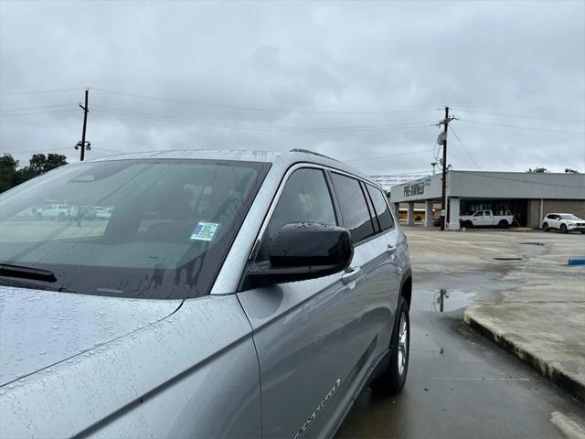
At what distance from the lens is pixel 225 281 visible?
5.40 ft

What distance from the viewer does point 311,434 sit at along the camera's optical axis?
2.06 metres

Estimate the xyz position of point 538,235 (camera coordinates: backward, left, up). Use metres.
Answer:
(-35.50, -18.10, -1.18)

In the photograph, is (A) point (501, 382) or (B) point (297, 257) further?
(A) point (501, 382)

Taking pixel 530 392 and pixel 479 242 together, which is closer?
pixel 530 392

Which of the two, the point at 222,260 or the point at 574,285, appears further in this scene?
the point at 574,285

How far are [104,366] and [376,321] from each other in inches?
94.3

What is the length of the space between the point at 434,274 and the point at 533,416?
878 cm

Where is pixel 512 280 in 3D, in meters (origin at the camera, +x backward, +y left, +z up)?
(-11.61, -5.28, -1.46)

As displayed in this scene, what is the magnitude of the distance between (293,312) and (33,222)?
4.35 feet

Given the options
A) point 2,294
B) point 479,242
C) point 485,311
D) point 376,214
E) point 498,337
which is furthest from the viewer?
point 479,242

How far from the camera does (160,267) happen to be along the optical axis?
172cm

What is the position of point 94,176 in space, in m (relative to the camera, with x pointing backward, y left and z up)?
(-2.45, 1.00, 0.22)

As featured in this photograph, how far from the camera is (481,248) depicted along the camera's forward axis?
21922 millimetres

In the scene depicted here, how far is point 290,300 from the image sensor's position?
1899mm

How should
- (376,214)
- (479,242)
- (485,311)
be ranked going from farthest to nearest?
(479,242)
(485,311)
(376,214)

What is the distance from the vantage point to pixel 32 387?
3.36ft

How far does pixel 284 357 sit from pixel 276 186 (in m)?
0.77

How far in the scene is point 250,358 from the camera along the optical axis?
1530mm

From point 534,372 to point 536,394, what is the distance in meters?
0.60

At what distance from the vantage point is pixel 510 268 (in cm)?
1427

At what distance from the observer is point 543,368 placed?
475 cm

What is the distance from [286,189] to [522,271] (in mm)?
13044
